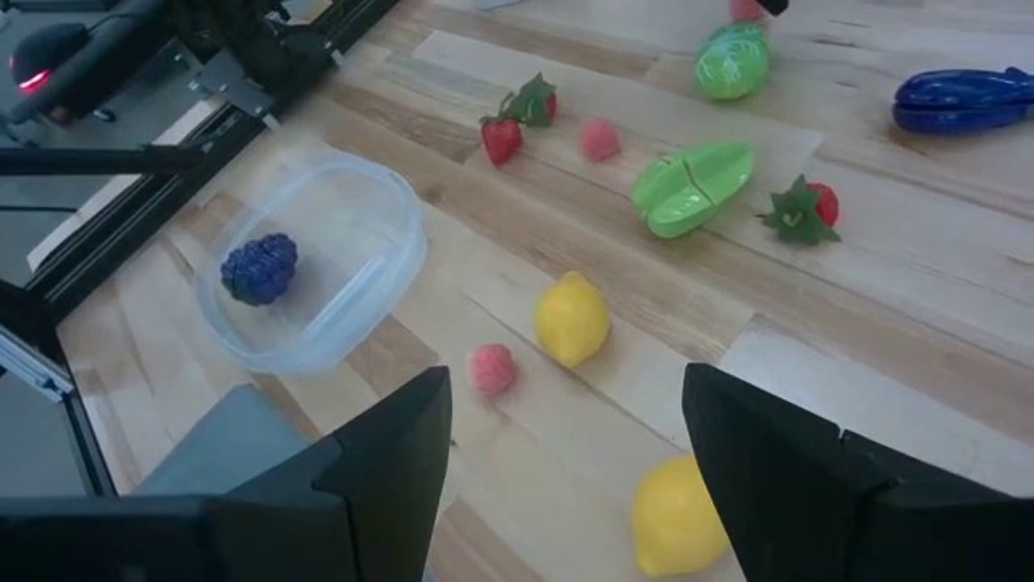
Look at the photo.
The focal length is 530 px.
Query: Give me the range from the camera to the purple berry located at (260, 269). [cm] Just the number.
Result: 40
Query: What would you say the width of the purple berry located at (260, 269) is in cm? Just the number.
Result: 6
